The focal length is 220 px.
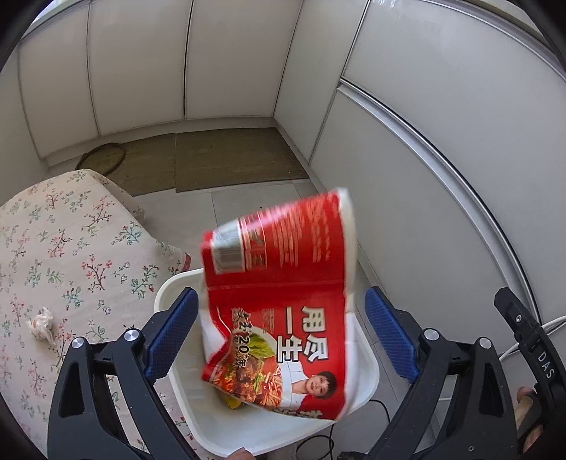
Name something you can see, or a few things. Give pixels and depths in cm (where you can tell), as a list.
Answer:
- brown floor mat (226, 159): 78.1 cm
- crumpled tissue (42, 322)
- floral tablecloth (53, 248)
- crushed red instant-noodle cup (279, 304)
- white trash bin (368, 382): 20.4 cm

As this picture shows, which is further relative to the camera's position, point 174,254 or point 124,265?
point 174,254

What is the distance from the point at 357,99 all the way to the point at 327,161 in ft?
0.709

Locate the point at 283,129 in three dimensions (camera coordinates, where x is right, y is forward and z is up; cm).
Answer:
(0.5, 84.8, 42.8)

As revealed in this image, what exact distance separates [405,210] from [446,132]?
0.184 m

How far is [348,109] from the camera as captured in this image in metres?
0.479

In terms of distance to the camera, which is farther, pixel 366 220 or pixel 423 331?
pixel 366 220

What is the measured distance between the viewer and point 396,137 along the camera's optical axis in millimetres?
373

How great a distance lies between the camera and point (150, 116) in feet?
2.239

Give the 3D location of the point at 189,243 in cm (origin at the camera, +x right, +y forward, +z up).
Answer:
(-25.2, 55.2, -3.2)

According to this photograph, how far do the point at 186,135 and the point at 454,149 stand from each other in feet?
3.146

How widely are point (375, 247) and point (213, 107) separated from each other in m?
0.807

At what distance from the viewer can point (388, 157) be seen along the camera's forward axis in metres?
0.406

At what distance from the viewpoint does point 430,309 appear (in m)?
0.351

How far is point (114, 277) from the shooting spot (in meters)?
0.208

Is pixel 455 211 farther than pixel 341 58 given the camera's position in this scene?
No

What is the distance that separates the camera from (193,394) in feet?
0.622

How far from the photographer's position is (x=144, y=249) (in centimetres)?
24.5
